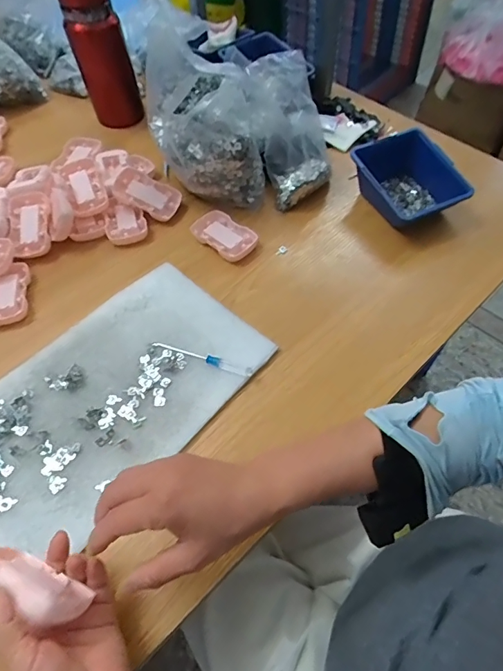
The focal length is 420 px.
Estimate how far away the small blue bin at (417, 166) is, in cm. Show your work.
Edge pixels: (362, 196), (449, 158)
Physical span parallel to the image plane ≈ 13.4 cm
Apparent span = √((449 − 362)² + (196 − 158)²) = 95 px
Distance = focal length × physical span ÷ apparent span = 420 × 13.4 ÷ 95 = 59.2 cm
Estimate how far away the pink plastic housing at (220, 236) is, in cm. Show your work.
Edge pixels: (199, 218), (250, 252)
Physical span parallel to the image plane ≈ 8.4 cm
Apparent span = √((250 − 199)² + (252 − 218)²) = 61 px
Distance = focal length × physical span ÷ apparent span = 420 × 8.4 ÷ 61 = 57.8 cm
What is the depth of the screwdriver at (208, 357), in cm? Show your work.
Edge pixels: (156, 342), (251, 375)
Physical span parallel to the image plane ≈ 11.3 cm
Apparent span = √((251 − 156)² + (375 − 342)²) = 101 px
Distance = focal length × physical span ÷ apparent span = 420 × 11.3 ÷ 101 = 47.0 cm
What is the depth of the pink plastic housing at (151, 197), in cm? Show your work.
Edge pixels: (115, 179), (177, 210)
Physical span parallel to the image plane ≈ 9.9 cm
Apparent span = √((177 − 115)² + (210 − 179)²) = 69 px
Distance = focal length × physical span ÷ apparent span = 420 × 9.9 ÷ 69 = 60.3 cm
